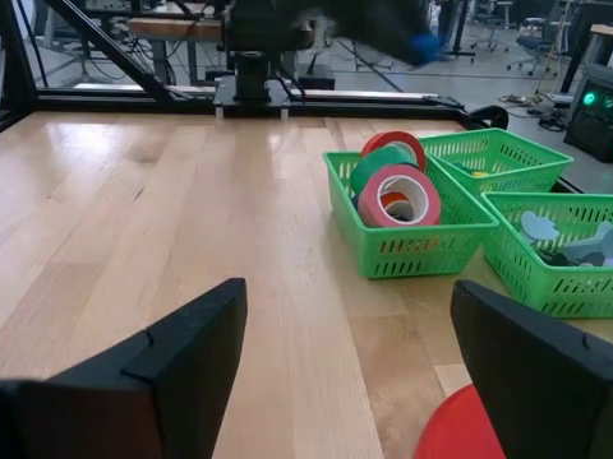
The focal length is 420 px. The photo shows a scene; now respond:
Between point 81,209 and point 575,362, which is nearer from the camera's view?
point 575,362

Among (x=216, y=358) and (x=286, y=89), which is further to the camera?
(x=286, y=89)

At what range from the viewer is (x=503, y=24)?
389.4 cm

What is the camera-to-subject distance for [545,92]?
3.34 meters

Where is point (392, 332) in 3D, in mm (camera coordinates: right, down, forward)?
(61, 73, 292)

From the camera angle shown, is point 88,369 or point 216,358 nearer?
point 88,369

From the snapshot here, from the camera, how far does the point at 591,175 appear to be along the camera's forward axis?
2.37 metres

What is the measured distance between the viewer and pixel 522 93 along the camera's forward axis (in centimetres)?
327.6

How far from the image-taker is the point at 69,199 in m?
0.43

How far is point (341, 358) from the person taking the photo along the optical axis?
0.885 feet

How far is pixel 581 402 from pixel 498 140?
515mm

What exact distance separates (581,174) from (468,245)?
2558 millimetres

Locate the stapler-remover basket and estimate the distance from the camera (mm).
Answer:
[604, 249], 335 mm

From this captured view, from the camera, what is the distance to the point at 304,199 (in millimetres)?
454

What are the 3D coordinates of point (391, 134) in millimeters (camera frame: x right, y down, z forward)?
(81, -90, 391)

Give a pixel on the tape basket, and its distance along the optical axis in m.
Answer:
[409, 217], 0.344 m

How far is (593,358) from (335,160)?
37.1cm

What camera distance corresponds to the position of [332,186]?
0.40 meters

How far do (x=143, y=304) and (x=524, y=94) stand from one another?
12.020 feet
